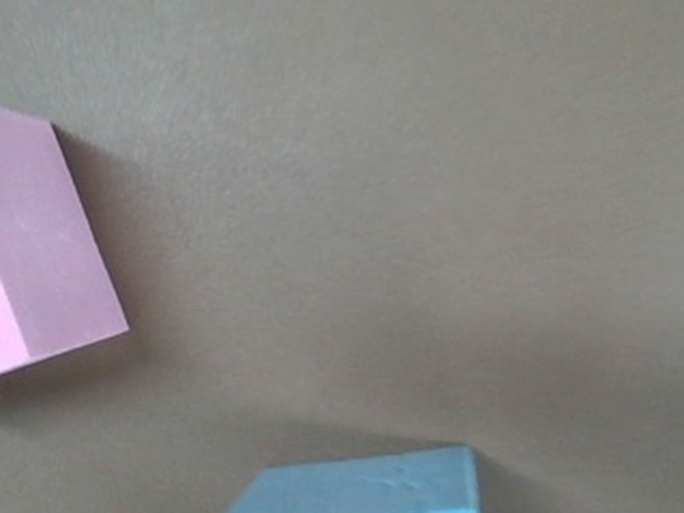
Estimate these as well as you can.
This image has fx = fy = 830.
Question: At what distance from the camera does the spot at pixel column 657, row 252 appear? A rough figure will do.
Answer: Around 230 millimetres

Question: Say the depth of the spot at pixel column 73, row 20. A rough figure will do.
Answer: Around 249 millimetres

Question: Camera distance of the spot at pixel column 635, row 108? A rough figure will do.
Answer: Around 230 millimetres

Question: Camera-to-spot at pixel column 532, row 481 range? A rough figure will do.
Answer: Around 235 millimetres

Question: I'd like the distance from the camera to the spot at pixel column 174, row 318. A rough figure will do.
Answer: Around 247 millimetres

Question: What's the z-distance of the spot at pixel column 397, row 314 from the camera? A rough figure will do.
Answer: Around 239 millimetres

